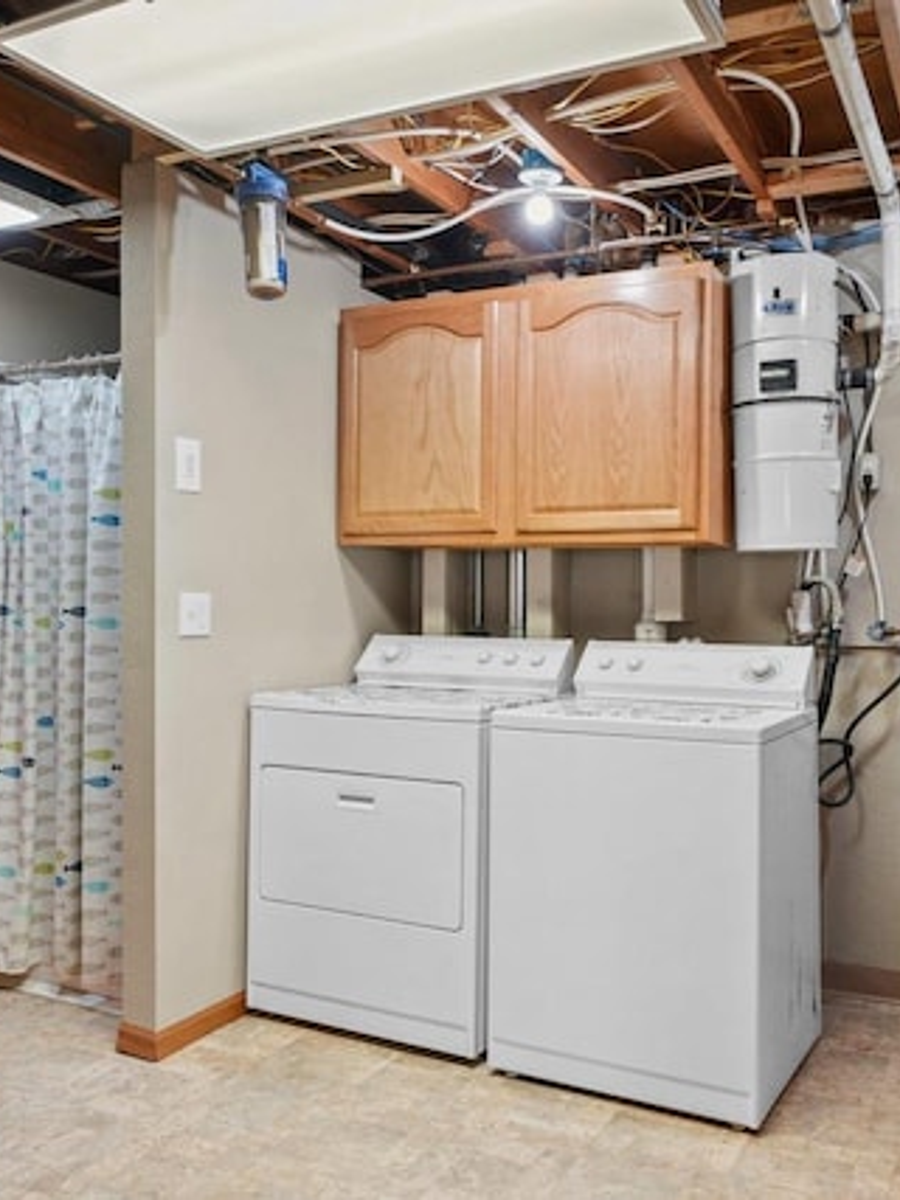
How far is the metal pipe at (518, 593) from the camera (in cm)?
343.0
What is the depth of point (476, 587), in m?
3.570
